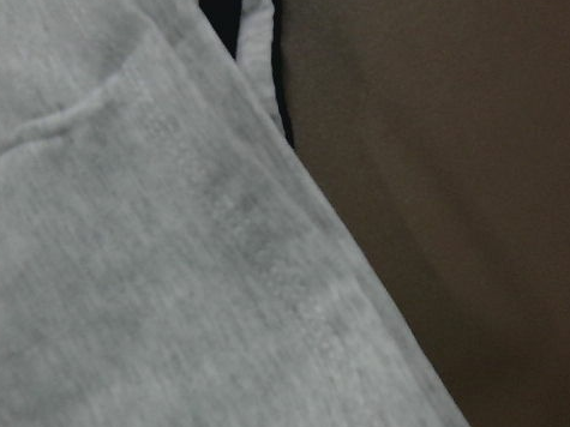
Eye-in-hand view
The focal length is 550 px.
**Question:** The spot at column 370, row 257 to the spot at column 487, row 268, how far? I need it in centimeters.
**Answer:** 3.3 cm or so.

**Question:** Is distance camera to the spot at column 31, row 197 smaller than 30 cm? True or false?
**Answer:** true

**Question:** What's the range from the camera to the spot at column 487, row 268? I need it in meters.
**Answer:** Close to 0.152 m.

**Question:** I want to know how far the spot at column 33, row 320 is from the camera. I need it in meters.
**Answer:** Looks like 0.147 m.

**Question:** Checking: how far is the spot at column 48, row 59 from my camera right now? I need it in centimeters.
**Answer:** It's roughly 15.6 cm from the lens.

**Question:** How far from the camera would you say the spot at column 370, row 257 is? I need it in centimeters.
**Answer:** It's 15.1 cm away.

